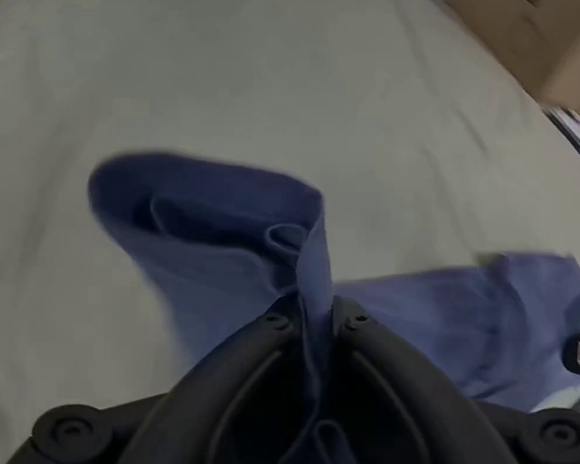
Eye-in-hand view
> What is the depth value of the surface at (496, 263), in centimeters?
About 35.0 cm
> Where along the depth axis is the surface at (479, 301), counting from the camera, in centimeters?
About 31.4 cm
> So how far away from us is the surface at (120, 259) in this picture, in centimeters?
About 26.8 cm
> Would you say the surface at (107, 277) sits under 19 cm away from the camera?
No
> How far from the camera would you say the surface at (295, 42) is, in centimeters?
About 49.0 cm
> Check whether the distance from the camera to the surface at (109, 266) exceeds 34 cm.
No
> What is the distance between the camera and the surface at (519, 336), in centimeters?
About 29.8 cm
